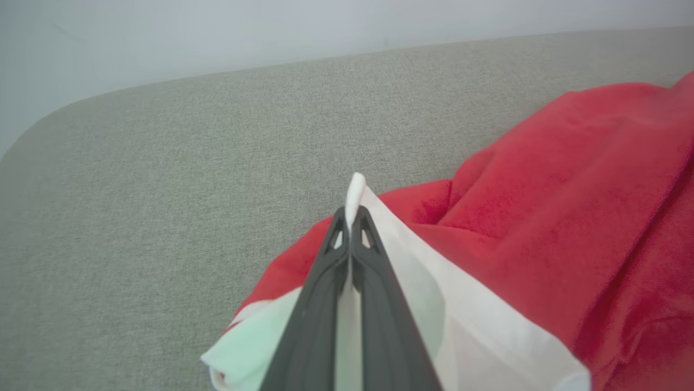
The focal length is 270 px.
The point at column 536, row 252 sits 106 mm from the camera.
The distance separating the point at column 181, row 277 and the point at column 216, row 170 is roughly 83 mm.
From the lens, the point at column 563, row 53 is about 269 mm away.
